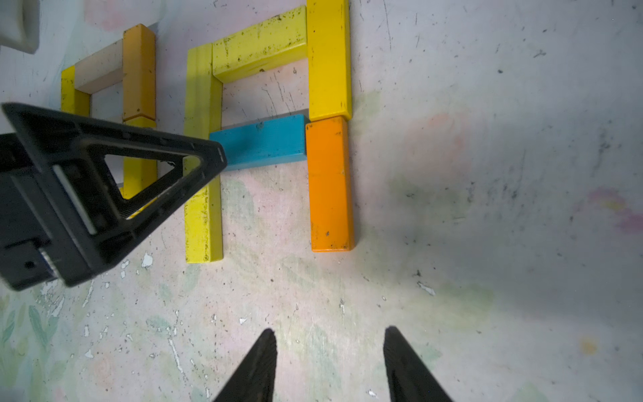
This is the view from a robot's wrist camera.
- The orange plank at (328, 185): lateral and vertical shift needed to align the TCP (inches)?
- 0.1 inches to the right / 1.2 inches up.
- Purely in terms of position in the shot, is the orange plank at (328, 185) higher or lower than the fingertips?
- Higher.
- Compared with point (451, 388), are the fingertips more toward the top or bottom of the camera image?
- Top.
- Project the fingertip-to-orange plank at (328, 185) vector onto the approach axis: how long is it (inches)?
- 3.5 inches.
